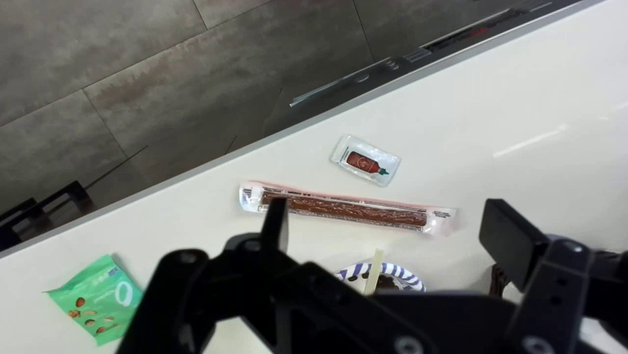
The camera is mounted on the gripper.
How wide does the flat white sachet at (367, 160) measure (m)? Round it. 0.04m
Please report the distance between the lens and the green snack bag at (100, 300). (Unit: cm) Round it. 43cm
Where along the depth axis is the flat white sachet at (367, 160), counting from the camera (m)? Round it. 0.40m
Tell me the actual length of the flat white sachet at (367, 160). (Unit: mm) 75mm
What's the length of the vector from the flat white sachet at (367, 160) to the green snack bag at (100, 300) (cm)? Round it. 36cm
